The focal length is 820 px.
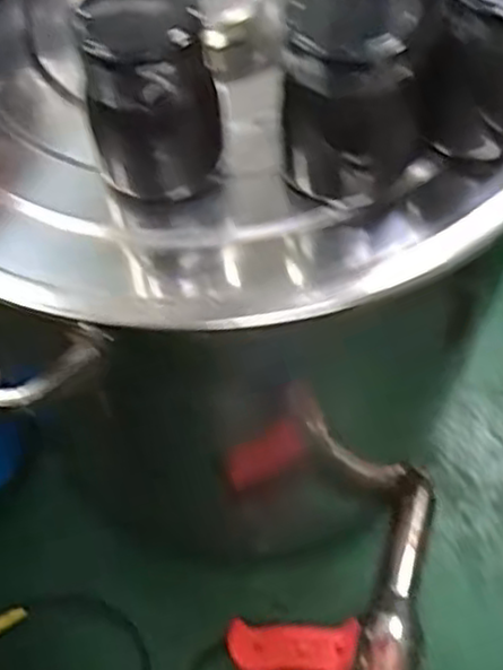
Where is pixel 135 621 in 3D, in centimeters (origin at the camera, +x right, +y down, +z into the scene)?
(-10.2, 25.1, 73.7)

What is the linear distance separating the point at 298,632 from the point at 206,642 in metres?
0.08

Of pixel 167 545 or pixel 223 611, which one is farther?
pixel 167 545

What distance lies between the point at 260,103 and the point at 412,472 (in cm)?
43.6

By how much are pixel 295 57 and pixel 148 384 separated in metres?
0.46

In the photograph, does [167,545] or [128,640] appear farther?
[167,545]

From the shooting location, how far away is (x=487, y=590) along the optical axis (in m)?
0.74

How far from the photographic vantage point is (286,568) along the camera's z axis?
0.75m

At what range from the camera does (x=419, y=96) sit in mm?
395

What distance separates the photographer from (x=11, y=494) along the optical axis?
2.587 feet

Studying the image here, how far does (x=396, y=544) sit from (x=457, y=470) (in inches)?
4.20

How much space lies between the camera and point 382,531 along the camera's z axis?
2.450 feet

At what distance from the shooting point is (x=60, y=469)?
0.79 metres

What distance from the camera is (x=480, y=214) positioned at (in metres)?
0.40

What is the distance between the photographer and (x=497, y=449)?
0.81 m

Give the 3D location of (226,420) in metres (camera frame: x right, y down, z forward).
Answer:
(-0.024, 0.081, 0.787)

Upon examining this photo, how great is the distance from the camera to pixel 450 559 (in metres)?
0.76

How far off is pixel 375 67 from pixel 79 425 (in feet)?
1.73

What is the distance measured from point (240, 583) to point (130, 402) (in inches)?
7.49

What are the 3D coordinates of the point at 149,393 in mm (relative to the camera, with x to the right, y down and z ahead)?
(-95, 54, 768)
